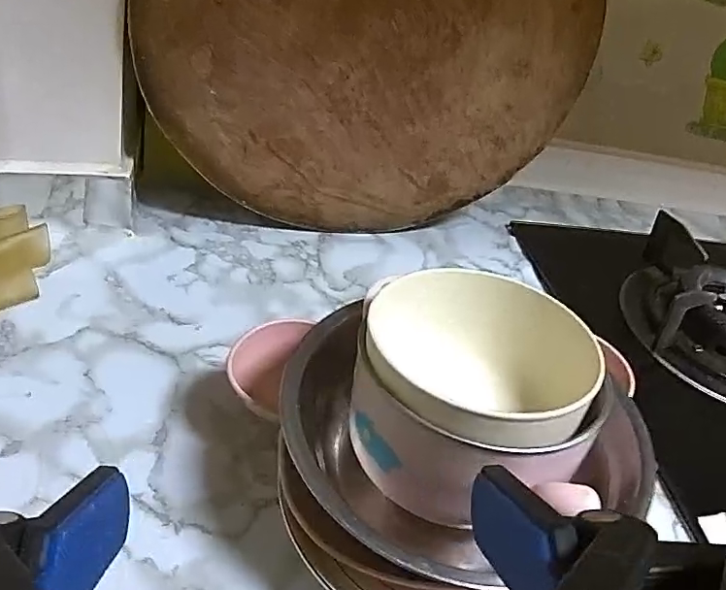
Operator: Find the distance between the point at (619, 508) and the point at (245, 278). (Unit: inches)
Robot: Approx. 12.9 inches
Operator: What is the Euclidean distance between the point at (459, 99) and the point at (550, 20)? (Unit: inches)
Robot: Approx. 4.0 inches
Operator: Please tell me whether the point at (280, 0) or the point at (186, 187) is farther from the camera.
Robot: The point at (186, 187)
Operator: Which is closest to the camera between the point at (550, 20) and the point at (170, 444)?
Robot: The point at (170, 444)
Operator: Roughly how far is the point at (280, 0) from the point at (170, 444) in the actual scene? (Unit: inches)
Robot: Approx. 12.3 inches
